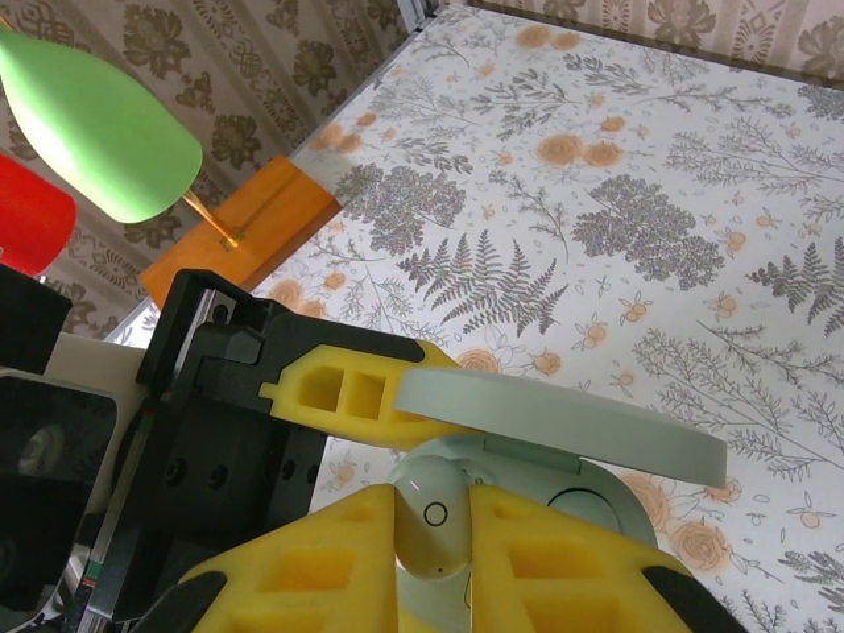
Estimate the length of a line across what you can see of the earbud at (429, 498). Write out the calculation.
Physical size ≈ 2.0 cm
Edges: (426, 455), (437, 578)
Size in pixels = √((437 - 426)² + (578 - 455)²) = 123 px
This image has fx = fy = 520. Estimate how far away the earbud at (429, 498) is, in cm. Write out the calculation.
Distance from the camera = focal length × physical size / size in pixels = 520 × 2.0 / 123 = 8.5 cm
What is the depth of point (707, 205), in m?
0.421
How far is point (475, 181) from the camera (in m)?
0.509
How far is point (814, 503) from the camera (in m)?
0.308
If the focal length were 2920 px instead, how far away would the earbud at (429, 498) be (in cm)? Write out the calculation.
Distance from the camera = focal length × physical size / size in pixels = 2920 × 2.0 / 123 = 47.5 cm
